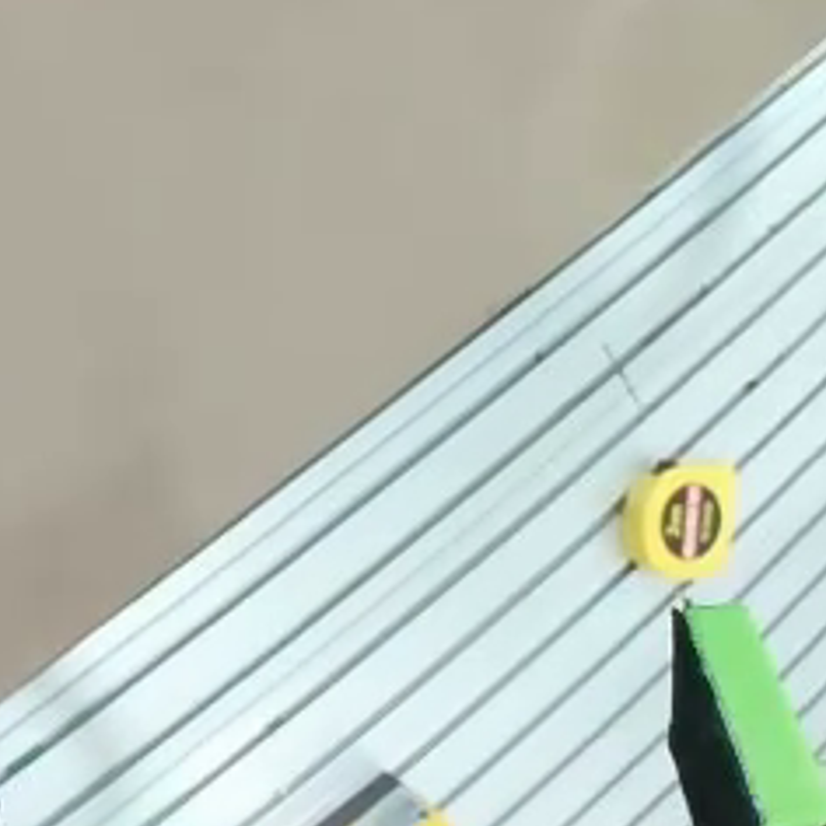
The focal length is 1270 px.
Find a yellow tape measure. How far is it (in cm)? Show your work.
Pixel: (684, 519)
Endpoints: (679, 463), (679, 582)
Apparent size = 582 - 463 = 119 px
Physical size ≈ 6.1 cm
Depth = focal length × physical size / apparent size = 1270 × 6.1 / 119 = 65.1 cm
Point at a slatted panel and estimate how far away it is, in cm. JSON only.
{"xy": [582, 467], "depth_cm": 62.7}
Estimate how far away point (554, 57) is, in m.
0.466
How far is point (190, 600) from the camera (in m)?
0.558
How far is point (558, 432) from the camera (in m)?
0.623
